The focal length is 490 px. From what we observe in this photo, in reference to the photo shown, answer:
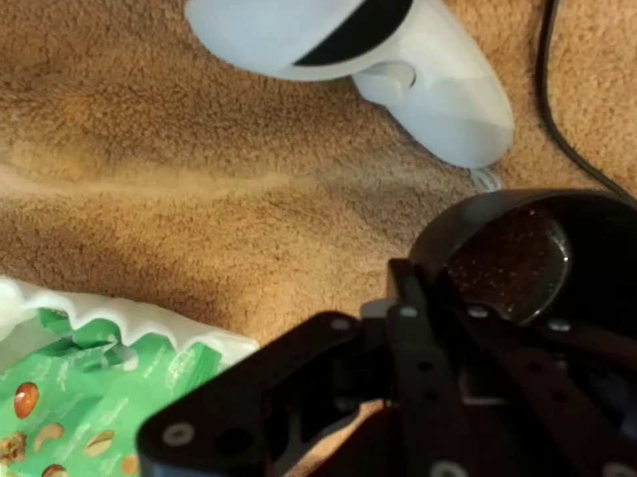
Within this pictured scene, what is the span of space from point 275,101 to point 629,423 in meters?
0.161

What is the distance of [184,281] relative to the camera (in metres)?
0.239

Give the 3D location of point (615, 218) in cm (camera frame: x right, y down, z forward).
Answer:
(9.6, -0.6, 15.7)

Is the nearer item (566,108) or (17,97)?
(17,97)

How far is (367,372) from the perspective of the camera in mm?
123

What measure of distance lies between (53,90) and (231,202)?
0.081 m

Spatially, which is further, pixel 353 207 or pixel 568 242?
pixel 353 207

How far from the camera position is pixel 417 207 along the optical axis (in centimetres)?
22.7

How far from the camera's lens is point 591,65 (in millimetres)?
203

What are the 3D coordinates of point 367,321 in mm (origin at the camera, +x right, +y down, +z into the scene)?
(13, 22, 131)

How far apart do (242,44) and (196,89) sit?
2.75 inches

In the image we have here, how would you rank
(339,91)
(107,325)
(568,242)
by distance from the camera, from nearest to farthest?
(568,242), (339,91), (107,325)

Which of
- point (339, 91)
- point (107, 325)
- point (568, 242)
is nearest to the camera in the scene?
point (568, 242)

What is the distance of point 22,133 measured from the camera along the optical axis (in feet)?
0.610

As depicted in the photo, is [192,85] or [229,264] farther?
[229,264]

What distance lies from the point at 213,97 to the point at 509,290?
14.0 cm

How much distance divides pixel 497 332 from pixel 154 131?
150 mm

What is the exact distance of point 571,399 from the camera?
0.087 m

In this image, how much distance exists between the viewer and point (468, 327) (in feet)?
0.393

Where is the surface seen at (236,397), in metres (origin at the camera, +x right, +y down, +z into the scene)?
(-0.016, 0.031, 0.094)

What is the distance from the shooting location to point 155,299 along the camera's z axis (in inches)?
9.53

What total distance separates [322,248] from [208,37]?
12.0 centimetres

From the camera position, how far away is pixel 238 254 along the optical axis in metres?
0.236
